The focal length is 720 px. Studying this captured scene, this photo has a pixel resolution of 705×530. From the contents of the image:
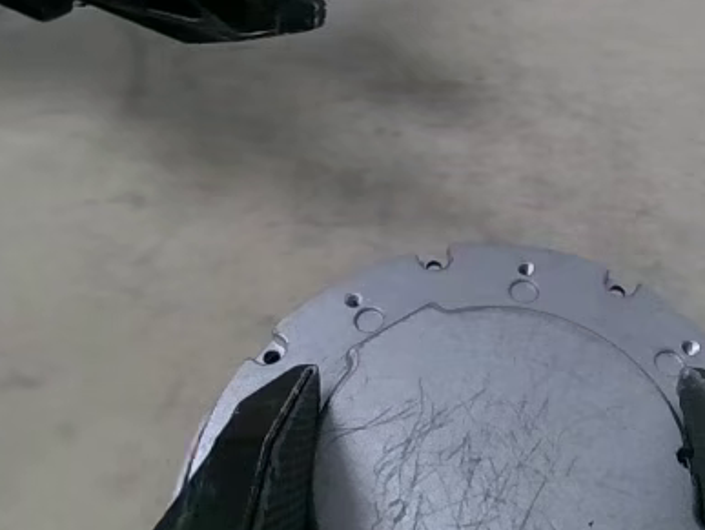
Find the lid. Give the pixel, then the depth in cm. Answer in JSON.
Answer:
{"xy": [509, 476], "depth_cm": 9.4}

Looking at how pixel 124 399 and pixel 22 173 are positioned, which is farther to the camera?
pixel 22 173

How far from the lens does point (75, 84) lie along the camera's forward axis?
0.221 m

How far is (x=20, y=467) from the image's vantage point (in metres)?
0.135

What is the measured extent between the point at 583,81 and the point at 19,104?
0.162 meters

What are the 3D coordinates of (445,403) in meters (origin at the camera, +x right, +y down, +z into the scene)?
(0.014, 0.020, 0.103)

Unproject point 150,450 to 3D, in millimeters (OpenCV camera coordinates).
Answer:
(-37, 34, 134)

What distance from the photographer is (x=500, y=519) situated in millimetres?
90

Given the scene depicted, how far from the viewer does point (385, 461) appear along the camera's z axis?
0.099m

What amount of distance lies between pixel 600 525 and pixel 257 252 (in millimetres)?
101

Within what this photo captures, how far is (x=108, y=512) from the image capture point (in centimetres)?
12.6

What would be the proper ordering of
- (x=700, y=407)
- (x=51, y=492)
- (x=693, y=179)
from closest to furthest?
(x=700, y=407), (x=51, y=492), (x=693, y=179)

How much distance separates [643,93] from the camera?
193 millimetres

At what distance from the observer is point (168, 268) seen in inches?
6.57

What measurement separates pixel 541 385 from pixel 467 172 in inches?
3.41

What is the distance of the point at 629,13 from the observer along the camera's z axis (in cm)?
22.0

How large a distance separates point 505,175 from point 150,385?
0.314ft

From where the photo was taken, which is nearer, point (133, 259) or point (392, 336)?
point (392, 336)
